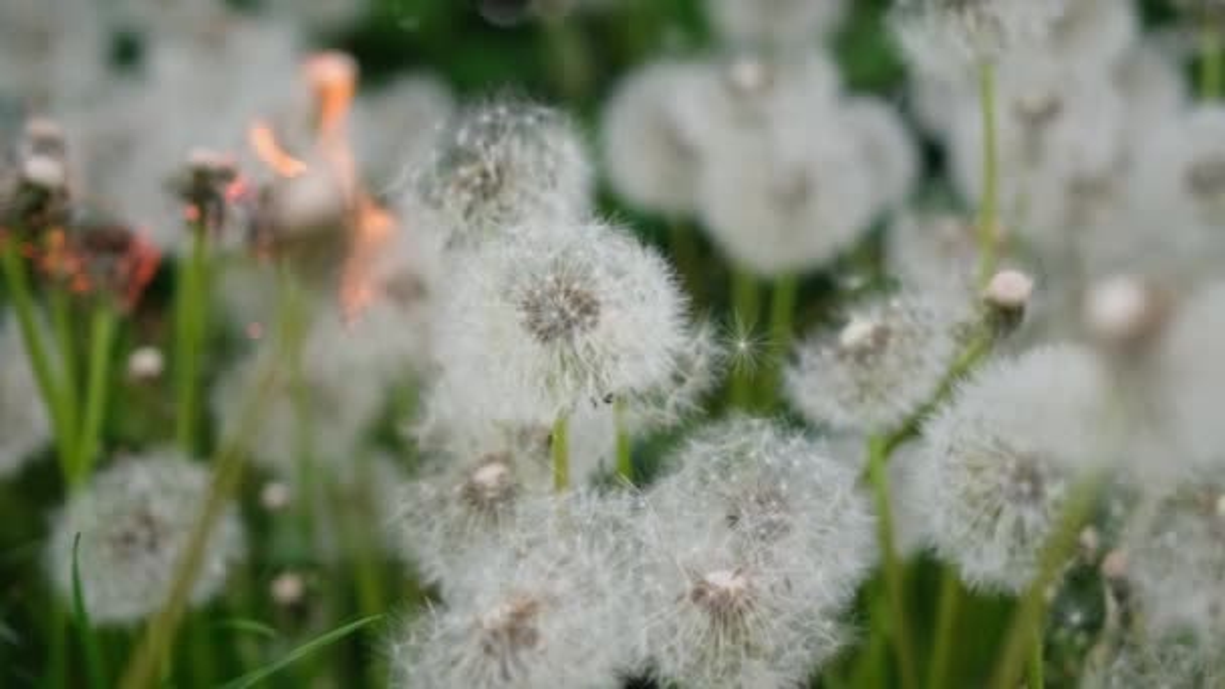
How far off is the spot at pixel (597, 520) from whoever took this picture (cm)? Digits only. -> 42.1
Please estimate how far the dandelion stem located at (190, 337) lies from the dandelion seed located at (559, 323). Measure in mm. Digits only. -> 121
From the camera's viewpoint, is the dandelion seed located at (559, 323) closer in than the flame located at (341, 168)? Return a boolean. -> True
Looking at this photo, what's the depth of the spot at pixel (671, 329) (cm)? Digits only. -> 43.4
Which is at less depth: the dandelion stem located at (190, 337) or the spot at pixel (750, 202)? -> dandelion stem located at (190, 337)
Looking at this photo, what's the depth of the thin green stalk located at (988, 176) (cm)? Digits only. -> 51.2
